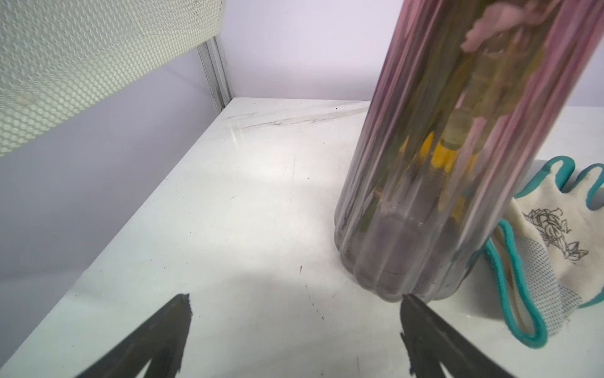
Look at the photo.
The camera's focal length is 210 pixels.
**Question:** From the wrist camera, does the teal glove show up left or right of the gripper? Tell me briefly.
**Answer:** right

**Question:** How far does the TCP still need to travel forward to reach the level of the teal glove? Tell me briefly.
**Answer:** Close to 60 mm.

